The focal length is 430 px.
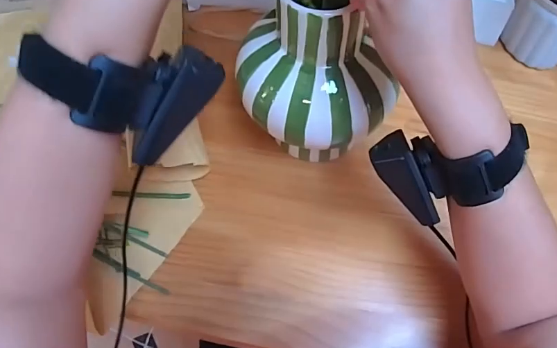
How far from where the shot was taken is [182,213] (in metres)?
0.44

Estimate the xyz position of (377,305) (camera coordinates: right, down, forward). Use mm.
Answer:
(95, 128, 393)

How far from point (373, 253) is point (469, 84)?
230mm

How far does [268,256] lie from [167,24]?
12.12 inches

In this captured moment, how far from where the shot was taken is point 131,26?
17.1 centimetres

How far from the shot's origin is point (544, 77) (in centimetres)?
49.9

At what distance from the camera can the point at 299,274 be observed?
0.40 meters

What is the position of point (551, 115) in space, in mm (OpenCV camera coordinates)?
(356, -74, 472)

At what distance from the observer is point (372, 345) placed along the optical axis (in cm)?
38.3

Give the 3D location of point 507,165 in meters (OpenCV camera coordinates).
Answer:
(0.139, -0.004, 0.233)

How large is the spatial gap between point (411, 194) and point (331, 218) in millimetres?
150

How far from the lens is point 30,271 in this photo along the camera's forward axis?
186 millimetres

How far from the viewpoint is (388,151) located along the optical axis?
27.3 cm

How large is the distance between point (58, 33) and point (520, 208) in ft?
0.91

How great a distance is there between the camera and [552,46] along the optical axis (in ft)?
1.49

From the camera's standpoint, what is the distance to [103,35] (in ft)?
0.55
